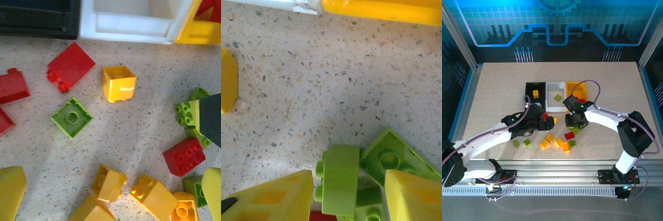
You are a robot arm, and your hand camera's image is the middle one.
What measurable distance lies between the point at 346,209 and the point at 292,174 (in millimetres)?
40

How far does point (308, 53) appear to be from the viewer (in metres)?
0.121

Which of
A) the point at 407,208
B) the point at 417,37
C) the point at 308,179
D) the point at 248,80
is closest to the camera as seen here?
the point at 407,208

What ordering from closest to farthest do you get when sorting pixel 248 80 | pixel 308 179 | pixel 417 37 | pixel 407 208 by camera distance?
pixel 407 208, pixel 308 179, pixel 417 37, pixel 248 80

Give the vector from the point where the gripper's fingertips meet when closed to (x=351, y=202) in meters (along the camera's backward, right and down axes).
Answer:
(-0.007, 0.002, 0.016)

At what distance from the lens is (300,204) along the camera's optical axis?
0.233 ft

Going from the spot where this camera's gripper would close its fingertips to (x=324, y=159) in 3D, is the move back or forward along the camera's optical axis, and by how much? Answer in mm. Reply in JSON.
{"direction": "forward", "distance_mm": 22}

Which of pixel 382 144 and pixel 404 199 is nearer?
pixel 404 199

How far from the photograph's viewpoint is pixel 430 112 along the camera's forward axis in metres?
0.114

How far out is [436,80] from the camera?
11.0 cm

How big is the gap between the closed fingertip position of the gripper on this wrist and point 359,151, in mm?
27

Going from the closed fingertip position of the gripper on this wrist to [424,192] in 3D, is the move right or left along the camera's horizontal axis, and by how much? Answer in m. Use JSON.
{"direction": "right", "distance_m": 0.027}

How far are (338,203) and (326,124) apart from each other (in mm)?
51

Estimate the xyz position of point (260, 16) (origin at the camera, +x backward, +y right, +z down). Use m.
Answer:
(-0.123, -0.047, -0.062)

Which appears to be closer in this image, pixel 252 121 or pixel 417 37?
pixel 417 37

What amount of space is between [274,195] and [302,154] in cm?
6.1

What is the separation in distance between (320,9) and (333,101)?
5.6cm

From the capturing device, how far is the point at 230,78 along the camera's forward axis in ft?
0.410

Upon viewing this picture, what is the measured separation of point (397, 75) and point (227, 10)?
0.121 meters

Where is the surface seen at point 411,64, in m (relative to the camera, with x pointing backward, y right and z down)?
(-0.112, 0.051, -0.029)

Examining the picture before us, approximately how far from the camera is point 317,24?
0.118m

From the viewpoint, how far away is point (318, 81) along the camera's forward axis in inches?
4.85

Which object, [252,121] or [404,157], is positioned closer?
[404,157]

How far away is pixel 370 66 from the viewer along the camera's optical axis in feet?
0.381

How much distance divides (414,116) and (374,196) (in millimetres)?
60

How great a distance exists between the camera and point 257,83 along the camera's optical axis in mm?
131

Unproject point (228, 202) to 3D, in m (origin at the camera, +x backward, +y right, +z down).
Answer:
(-0.063, -0.035, 0.031)
